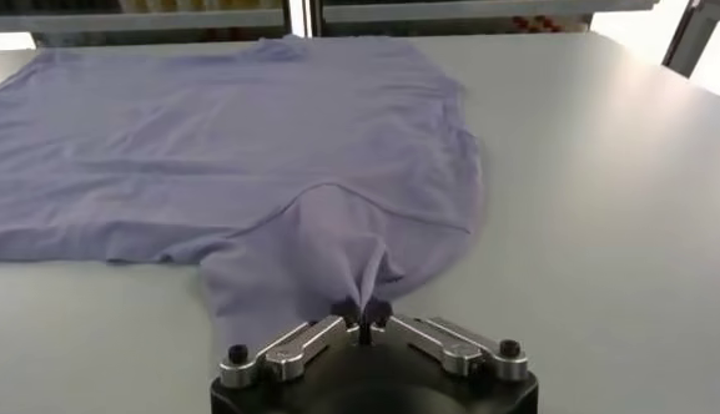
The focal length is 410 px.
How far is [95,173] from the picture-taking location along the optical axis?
0.366 metres

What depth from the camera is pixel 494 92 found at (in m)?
0.533

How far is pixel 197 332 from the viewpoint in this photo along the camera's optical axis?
234mm

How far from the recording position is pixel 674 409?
19.6 cm

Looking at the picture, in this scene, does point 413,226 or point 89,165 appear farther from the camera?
point 89,165

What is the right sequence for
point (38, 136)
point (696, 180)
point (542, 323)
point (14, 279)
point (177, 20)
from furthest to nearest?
1. point (177, 20)
2. point (38, 136)
3. point (696, 180)
4. point (14, 279)
5. point (542, 323)

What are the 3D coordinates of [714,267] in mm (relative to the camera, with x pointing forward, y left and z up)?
(270, -231, -40)

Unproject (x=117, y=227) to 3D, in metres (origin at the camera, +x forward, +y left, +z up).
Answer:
(0.300, 0.182, -0.015)

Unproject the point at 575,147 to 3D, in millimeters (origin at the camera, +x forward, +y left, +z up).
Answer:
(409, -214, 58)

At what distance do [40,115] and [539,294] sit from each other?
0.564 metres

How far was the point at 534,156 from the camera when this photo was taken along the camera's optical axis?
397mm

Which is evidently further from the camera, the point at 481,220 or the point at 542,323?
the point at 481,220

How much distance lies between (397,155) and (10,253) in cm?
31.7

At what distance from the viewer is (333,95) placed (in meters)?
0.507

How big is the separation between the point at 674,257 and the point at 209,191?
0.349 metres

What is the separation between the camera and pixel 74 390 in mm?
206

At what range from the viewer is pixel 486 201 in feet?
1.108

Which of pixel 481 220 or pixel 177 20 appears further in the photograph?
pixel 177 20

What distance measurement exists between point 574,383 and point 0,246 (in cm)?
38.7

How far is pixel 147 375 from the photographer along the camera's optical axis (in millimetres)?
213

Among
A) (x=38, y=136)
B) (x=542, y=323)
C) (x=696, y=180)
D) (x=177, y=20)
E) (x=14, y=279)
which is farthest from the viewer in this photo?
(x=177, y=20)

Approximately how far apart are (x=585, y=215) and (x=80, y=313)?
36.2 centimetres

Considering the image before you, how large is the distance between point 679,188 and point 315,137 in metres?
0.328
